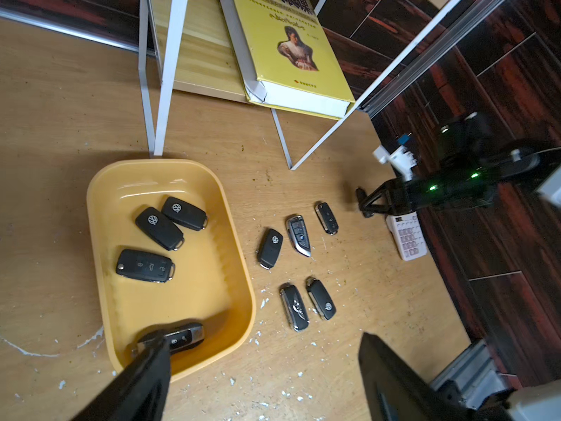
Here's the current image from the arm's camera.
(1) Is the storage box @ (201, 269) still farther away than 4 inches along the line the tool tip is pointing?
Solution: yes
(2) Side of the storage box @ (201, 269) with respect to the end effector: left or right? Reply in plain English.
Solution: In the photo, the storage box @ (201, 269) is found to the left of the gripper.
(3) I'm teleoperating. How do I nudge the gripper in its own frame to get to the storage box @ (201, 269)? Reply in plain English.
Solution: In gripper coordinates, the offset from the fingertips to the storage box @ (201, 269) is 3.6 inches left, 5.7 inches down and 8.7 inches forward.
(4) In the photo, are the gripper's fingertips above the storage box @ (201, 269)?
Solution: No.
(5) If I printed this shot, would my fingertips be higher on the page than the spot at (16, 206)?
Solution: No.
